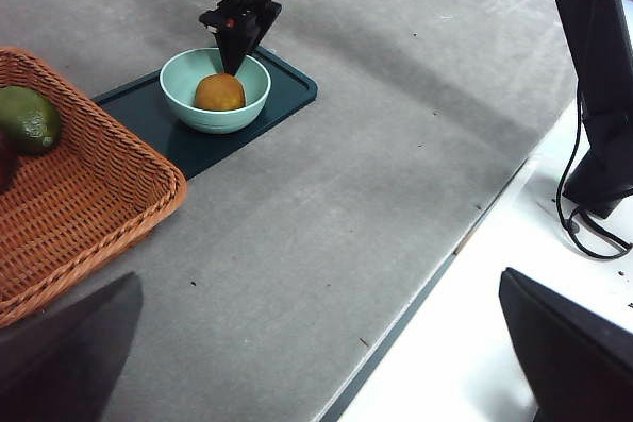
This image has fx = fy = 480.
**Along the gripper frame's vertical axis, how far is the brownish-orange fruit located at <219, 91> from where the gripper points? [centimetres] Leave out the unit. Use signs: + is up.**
-3.9

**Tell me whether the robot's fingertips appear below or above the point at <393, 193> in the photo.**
below

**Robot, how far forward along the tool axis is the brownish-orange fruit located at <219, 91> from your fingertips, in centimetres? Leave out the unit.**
42.9

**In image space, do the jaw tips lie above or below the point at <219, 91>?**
below

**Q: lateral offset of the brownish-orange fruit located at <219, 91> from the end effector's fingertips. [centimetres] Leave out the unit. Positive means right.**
-11.6

